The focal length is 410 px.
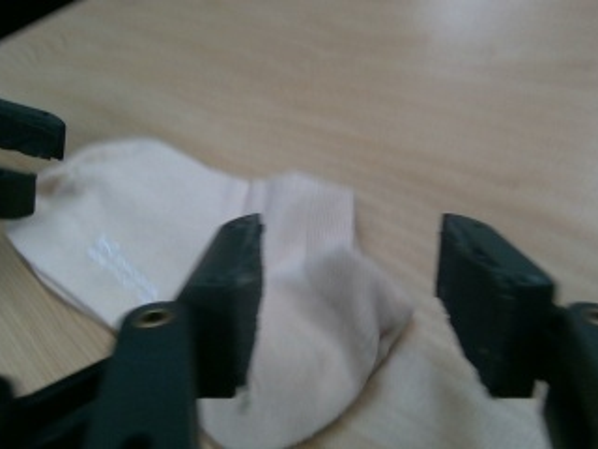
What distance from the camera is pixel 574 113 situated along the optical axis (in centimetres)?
17.4

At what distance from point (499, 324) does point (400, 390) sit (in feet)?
0.189

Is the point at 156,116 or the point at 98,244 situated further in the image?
the point at 156,116

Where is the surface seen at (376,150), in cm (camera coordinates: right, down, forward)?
(3.6, -3.4, 18.6)

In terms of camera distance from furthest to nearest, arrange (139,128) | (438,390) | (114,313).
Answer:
1. (139,128)
2. (114,313)
3. (438,390)

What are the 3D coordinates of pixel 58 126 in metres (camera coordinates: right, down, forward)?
(-0.120, -0.049, 0.208)

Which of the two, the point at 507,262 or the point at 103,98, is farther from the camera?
the point at 103,98

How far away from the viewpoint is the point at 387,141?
0.189 metres

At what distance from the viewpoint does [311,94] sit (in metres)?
0.228

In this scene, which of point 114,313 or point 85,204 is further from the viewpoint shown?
point 85,204

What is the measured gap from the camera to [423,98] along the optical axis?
204 mm

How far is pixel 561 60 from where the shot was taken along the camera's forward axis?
0.199 m

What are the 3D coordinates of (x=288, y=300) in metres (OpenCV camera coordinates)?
(-0.003, 0.024, 0.132)

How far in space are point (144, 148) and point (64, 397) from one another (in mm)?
159

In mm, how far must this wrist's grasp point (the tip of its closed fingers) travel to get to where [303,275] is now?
28

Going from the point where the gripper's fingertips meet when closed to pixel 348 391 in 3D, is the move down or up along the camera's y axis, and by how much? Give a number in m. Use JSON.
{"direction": "down", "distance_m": 0.041}

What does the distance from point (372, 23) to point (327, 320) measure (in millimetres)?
218

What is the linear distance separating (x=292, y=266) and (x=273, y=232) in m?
0.021

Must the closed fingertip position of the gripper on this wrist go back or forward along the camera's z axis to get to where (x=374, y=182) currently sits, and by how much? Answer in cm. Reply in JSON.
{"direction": "forward", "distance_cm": 6.2}

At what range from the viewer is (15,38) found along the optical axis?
1.309 ft

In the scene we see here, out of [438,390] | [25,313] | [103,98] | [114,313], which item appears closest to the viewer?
[438,390]

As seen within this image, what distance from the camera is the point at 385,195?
0.549 feet

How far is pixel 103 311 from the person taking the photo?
0.499 ft

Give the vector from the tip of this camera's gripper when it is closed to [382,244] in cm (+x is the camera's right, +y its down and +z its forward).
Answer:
(1.7, 0.1, 4.1)

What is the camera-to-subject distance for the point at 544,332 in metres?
0.069

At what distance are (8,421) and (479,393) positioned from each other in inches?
4.29

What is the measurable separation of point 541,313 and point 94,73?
1.098 feet
